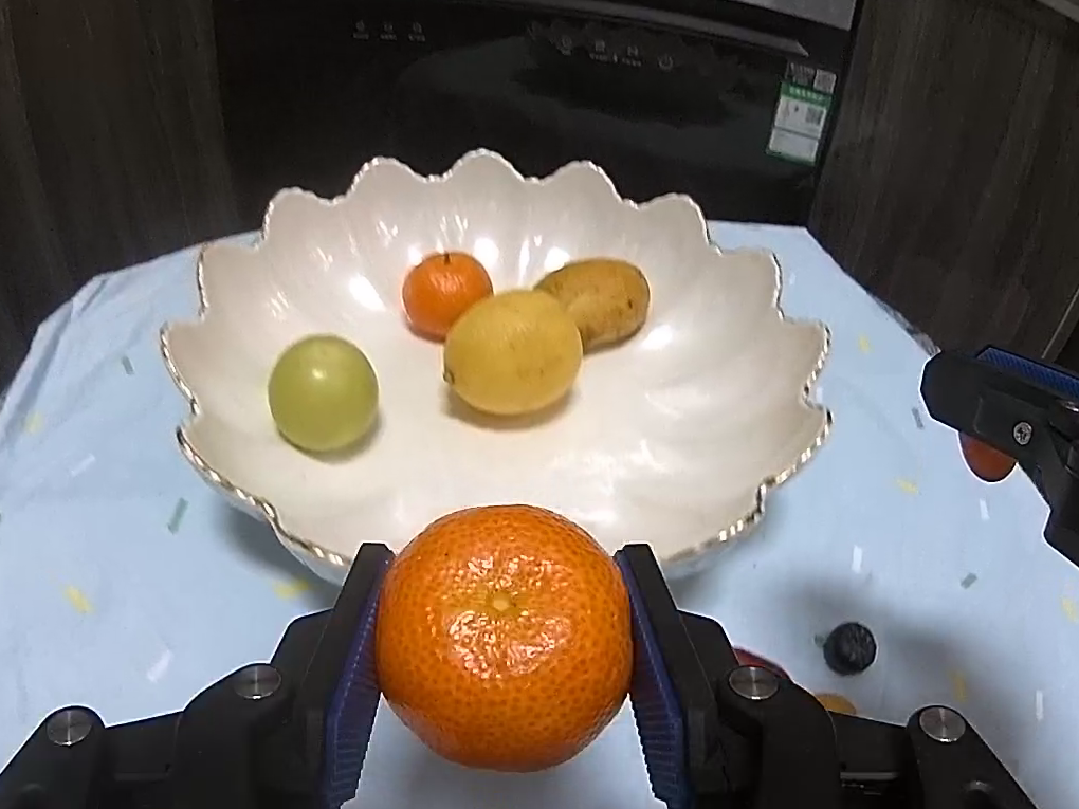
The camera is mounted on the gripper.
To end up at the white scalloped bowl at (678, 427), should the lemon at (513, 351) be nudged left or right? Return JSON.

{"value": "right"}

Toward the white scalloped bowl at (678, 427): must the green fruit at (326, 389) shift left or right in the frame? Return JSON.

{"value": "right"}

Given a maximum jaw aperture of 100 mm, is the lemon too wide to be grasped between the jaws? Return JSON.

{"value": false}

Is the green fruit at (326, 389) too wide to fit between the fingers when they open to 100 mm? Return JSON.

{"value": false}

